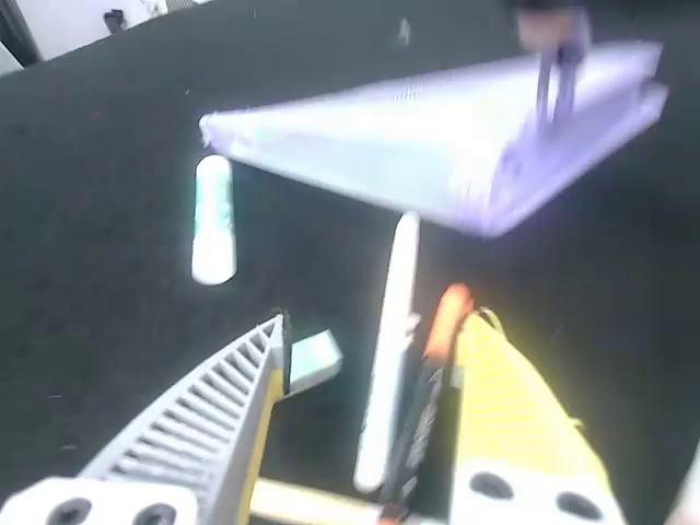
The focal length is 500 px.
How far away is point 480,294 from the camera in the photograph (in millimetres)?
266

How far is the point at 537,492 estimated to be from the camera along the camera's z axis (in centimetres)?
7.4

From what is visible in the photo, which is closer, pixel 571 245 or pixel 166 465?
pixel 166 465

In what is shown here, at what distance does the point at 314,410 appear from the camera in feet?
0.740

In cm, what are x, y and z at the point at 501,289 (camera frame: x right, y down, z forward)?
(8.8, 1.8, 26.9)

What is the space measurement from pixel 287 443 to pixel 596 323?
0.164 m

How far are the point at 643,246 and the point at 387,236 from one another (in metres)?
0.146

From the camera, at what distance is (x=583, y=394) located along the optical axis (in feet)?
0.745

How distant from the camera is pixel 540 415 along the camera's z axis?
9.4 centimetres

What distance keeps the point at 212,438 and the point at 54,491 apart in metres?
0.026

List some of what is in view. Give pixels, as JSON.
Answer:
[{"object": "orange-tipped pen", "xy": [435, 361]}, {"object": "white pen", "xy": [392, 296]}]

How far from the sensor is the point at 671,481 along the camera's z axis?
0.655 feet

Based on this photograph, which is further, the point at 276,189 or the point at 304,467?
the point at 276,189

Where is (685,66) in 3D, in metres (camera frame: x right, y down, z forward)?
(0.296, -0.162, 0.424)

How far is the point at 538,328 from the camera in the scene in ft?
0.824

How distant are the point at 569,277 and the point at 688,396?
78mm

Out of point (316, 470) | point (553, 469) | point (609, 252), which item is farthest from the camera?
point (609, 252)

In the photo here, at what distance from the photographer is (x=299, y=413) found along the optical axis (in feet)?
0.739
